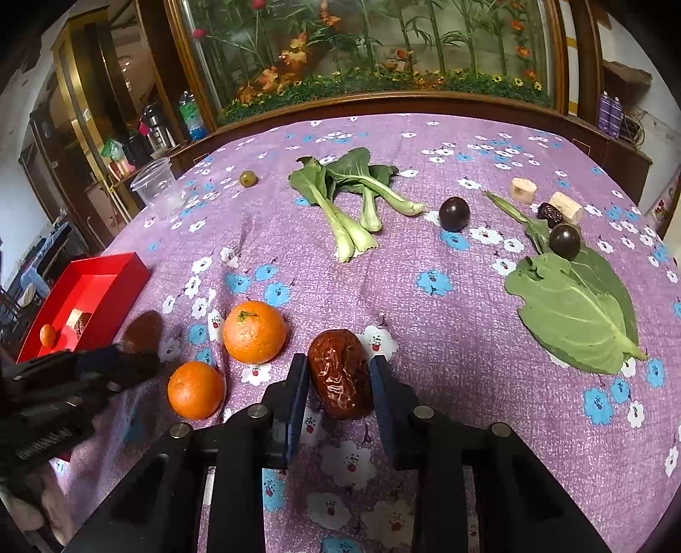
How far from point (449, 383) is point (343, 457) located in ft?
0.21

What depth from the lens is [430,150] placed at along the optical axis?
0.31m

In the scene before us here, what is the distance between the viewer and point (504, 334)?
0.417ft

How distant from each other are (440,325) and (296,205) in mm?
189

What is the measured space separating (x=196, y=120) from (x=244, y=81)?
0.35 meters

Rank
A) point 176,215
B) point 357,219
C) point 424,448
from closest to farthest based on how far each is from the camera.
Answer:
point 424,448, point 357,219, point 176,215

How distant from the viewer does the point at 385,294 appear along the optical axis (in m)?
0.16

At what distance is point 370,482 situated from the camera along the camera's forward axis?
0.307 feet

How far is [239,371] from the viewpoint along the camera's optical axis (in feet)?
0.48

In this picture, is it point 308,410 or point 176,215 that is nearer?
point 308,410

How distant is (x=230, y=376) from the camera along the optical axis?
143mm

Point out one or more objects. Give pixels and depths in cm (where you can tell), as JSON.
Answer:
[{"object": "clear plastic cup", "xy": [156, 187]}, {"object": "big green leaf", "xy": [578, 309]}, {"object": "dark plum", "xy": [454, 214], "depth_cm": 18.0}, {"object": "small green fruit", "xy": [248, 178], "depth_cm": 32.1}, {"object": "wrinkled reddish date", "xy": [340, 373], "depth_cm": 11.0}]

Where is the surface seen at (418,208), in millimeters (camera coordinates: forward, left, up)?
(200, -67, 70)

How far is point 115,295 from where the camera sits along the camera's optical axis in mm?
194

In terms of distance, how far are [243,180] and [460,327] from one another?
32.3 cm

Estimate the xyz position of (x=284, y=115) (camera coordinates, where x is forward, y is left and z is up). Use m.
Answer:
(1.030, 0.251, 0.858)

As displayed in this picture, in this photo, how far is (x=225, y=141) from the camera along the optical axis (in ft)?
3.86

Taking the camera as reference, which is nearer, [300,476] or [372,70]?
[300,476]
